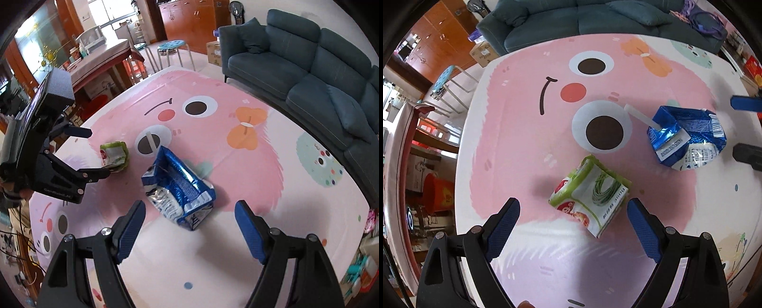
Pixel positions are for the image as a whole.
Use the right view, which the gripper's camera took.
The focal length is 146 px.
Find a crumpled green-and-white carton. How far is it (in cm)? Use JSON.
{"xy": [591, 197], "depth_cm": 12.2}
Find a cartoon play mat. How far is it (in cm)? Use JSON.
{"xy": [516, 142], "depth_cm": 17.1}
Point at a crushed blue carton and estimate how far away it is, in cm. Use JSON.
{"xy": [688, 137], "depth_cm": 10.0}
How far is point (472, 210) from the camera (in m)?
0.162
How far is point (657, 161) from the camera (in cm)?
13.6
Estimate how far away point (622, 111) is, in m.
0.155
